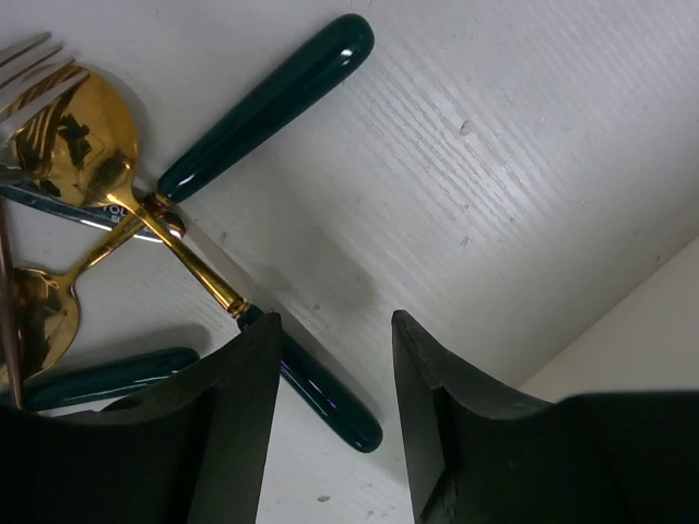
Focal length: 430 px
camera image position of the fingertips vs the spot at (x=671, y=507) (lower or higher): Higher
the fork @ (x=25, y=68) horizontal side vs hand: Left
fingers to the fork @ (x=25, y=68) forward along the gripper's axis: 49 millimetres
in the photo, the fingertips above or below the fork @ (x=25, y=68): Below
